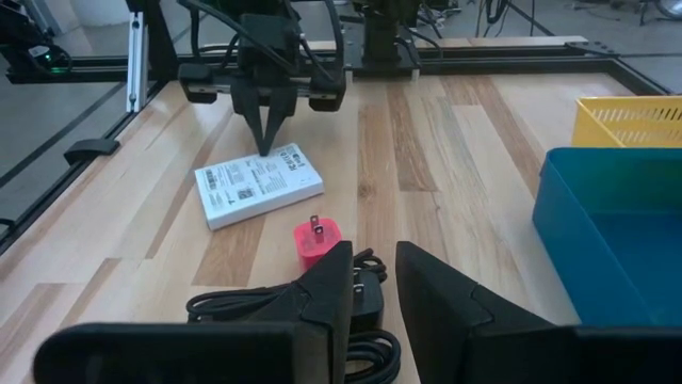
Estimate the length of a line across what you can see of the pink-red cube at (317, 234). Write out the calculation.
True span: about 3.8 cm
Edge pixels: (296, 253), (333, 220)
Apparent span = sqrt((333 - 296)^2 + (253 - 220)^2) = 50 px
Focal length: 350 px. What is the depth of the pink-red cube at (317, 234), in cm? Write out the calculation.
Distance = focal length * true span / apparent span = 350 * 3.8 / 50 = 26.6 cm
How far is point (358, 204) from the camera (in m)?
0.346
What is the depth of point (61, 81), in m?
0.591
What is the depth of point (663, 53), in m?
2.683
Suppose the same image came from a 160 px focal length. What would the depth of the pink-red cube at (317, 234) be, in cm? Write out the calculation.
Distance = focal length * true span / apparent span = 160 * 3.8 / 50 = 12.2 cm
